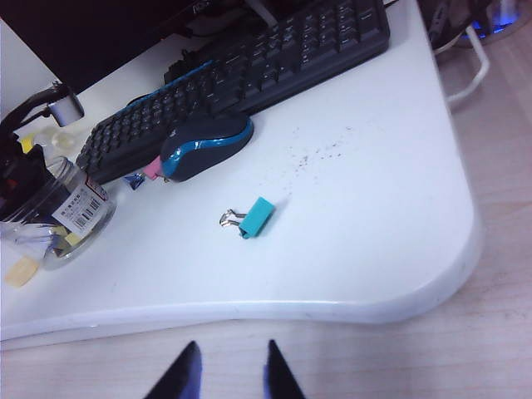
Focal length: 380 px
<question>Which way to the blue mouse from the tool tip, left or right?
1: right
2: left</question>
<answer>2</answer>
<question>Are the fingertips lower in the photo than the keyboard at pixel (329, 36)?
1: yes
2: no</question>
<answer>1</answer>
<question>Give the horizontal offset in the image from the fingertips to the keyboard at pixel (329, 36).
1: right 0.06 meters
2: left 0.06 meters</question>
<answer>1</answer>
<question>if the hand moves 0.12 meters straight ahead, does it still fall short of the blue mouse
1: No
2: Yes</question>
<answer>2</answer>
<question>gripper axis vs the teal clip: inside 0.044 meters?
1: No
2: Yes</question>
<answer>1</answer>
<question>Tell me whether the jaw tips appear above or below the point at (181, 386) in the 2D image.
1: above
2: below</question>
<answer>1</answer>
